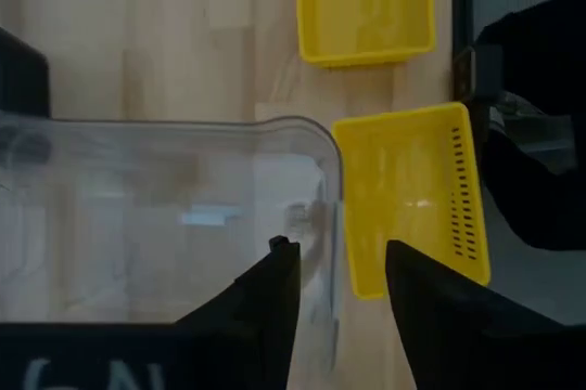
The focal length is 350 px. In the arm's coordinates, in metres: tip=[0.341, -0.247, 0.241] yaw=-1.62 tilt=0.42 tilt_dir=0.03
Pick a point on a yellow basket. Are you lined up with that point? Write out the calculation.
Yellow basket: at (413, 202)
Going straight down, the gripper lands at: (335, 234)
Offset right in the picture ≈ 0.081 m
Offset up in the picture ≈ 0.033 m
Picture right, in the arm's axes = (cos(yaw), sin(yaw)) = (cos(-1.62), sin(-1.62)) = (-0.049, -0.999)
Picture up, in the arm's axes = (-sin(yaw), cos(yaw)) = (0.999, -0.049)
Move = offset right × picture right + offset up × picture up = 0.081 × (-0.049, -0.999) + 0.033 × (0.999, -0.049) = (0.029, -0.083) m
Goal = tip + move = (0.341, -0.247) + (0.029, -0.083) = (0.370, -0.330) m
Length of the move = √(0.029² + (-0.083)²) = 0.088 m
Lined up (within 0.02 m)? 0.088 ≥ 0.02, so no
